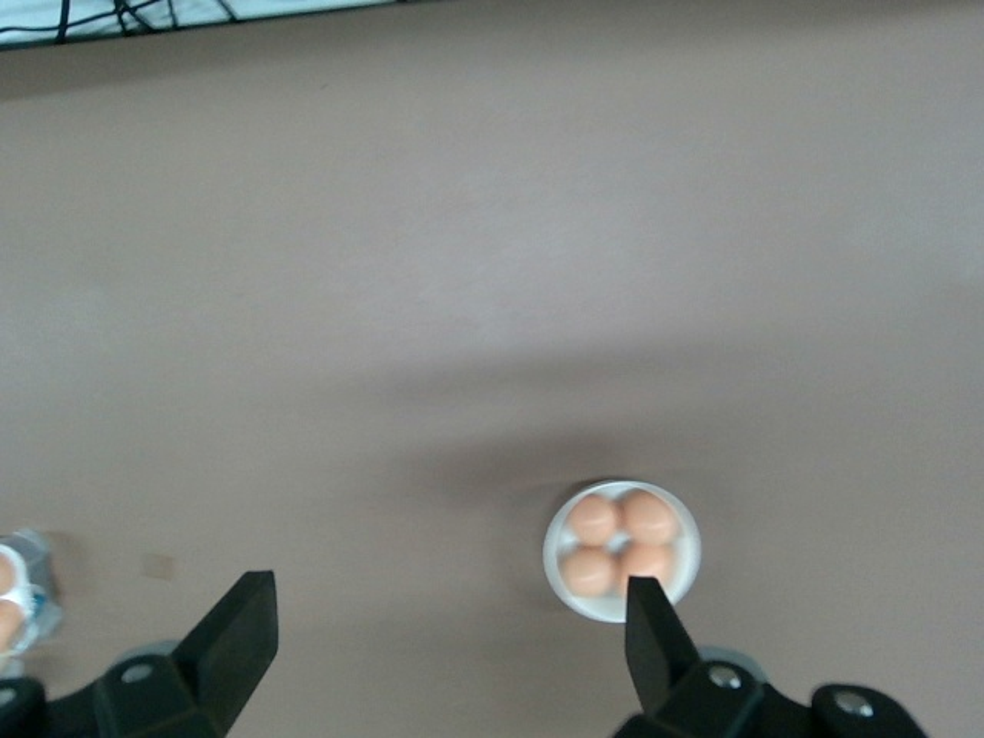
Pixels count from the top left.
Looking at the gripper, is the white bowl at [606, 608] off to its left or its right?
That's right.
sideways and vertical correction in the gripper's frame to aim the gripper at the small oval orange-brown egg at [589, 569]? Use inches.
It's 3.5 in to the right and 5.4 in down.
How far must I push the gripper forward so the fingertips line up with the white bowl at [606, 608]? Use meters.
I'd say 0.308 m.
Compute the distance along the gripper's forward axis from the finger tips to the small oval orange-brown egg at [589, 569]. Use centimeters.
Approximately 30.3 cm.
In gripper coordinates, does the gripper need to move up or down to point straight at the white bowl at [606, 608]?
In the tool frame, pointing straight at the white bowl at [606, 608] requires the gripper to move down.
